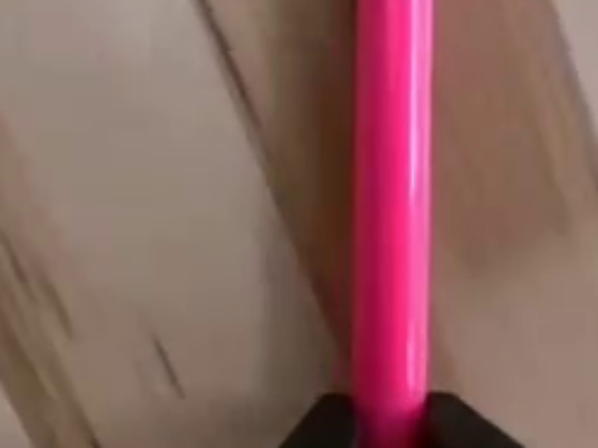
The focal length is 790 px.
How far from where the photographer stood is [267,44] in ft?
0.323

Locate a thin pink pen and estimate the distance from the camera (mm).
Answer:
(393, 173), 92 mm

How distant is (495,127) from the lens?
101mm

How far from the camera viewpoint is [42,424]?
103mm

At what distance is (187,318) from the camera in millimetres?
102

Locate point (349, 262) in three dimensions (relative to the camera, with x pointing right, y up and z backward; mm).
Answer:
(7, -5, -102)

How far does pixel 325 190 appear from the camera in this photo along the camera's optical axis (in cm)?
10.1

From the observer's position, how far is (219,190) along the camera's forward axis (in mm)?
100

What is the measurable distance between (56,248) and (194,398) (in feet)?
0.087

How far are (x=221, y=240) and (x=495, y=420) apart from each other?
45mm

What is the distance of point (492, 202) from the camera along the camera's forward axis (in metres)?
0.102

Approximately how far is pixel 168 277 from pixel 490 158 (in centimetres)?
4.4

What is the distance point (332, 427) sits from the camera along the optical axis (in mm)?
91

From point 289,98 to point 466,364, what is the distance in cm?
4.2

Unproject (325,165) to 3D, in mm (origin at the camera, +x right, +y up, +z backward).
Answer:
(3, 7, -101)
